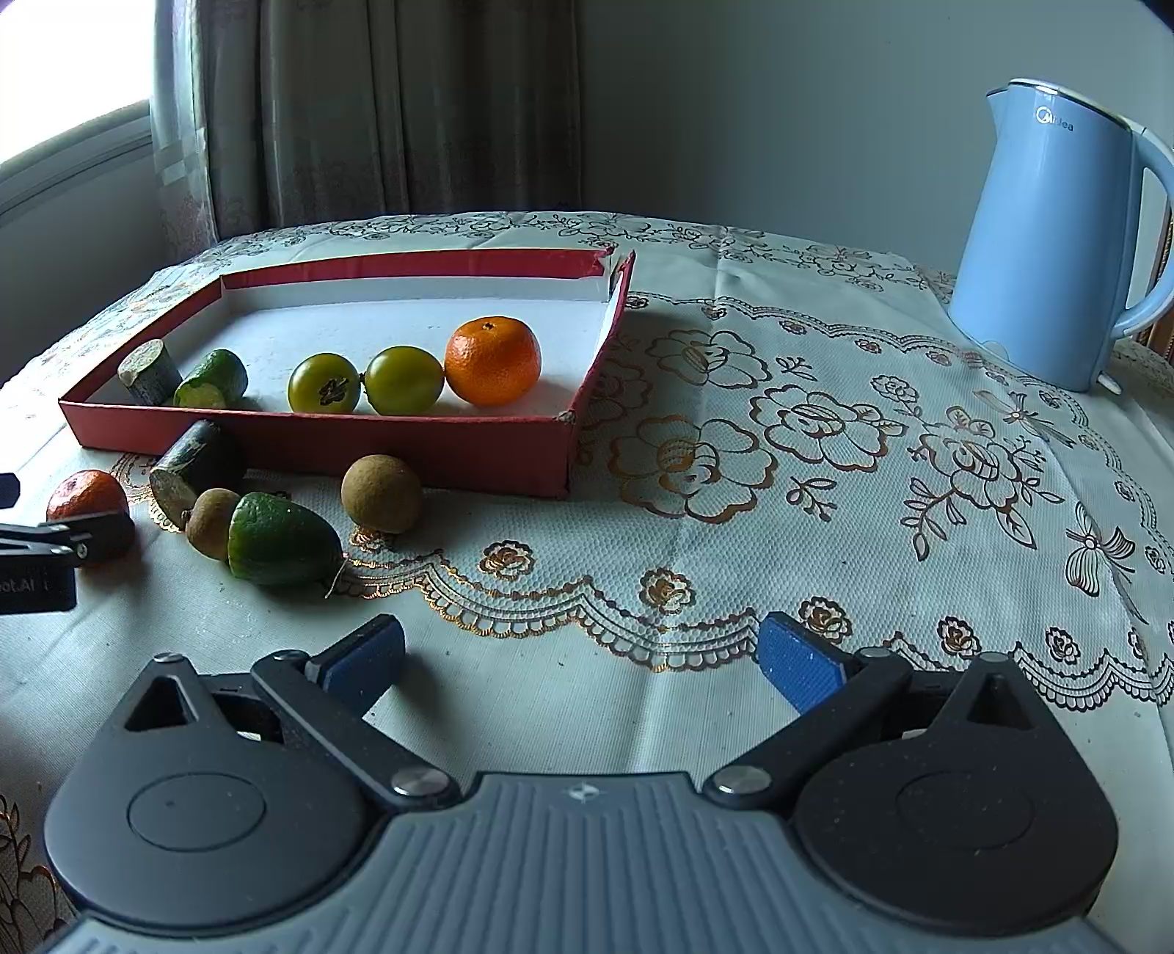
[INFO] width (the small orange at pixel (491, 356)): 42 millimeters
[INFO] the green cut fruit at pixel (279, 544) camera distance: 156 millimeters
